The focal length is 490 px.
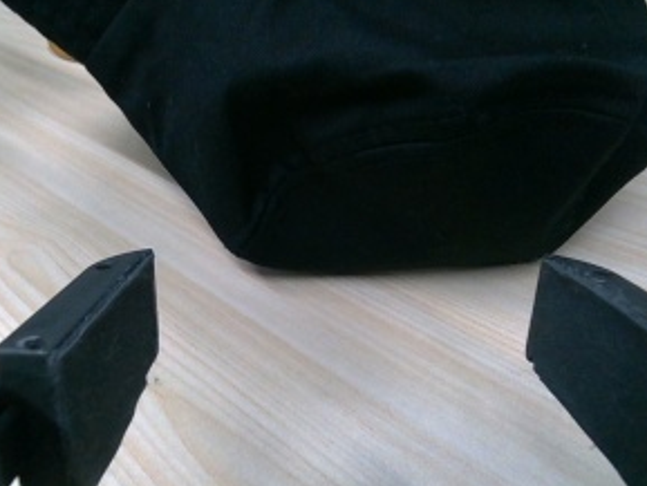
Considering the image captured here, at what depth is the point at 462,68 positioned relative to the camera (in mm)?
138

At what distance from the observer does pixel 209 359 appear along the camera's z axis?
0.16 metres

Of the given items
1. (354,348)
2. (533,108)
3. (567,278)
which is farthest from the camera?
(354,348)

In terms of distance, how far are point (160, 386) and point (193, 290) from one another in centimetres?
4.1

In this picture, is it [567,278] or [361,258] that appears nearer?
[567,278]

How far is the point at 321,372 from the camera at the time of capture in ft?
0.51

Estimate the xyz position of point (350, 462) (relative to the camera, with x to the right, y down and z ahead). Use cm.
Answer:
(0.7, 6.0, 13.5)

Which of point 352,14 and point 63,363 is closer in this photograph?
point 63,363

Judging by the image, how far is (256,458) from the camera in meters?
0.14

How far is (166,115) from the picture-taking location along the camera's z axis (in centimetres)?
16.6

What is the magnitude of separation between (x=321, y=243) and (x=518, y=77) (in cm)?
8.0

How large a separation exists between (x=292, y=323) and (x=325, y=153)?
0.06m

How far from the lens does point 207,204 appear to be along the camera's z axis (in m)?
0.17

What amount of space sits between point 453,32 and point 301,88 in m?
0.05

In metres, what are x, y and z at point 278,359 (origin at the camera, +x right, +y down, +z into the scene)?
(-0.015, 0.038, 0.160)

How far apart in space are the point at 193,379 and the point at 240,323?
26 mm

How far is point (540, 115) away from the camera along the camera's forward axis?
0.14 meters

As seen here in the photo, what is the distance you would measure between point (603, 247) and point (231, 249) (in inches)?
5.56

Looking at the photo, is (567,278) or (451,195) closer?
(567,278)

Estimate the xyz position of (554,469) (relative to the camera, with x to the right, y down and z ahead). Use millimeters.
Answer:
(61, 60, 132)

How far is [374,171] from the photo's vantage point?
0.499 ft

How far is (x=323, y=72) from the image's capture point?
0.14 m

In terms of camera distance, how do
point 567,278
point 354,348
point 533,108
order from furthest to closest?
point 354,348
point 533,108
point 567,278
